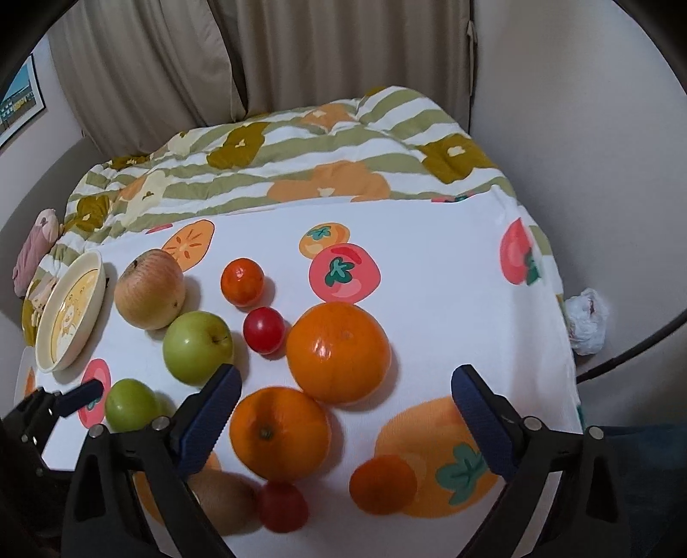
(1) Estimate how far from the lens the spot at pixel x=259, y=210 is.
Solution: 28.6 centimeters
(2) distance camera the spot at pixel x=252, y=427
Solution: 11.6 centimeters
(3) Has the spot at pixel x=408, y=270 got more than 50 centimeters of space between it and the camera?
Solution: no
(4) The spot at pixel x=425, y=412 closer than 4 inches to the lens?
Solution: no
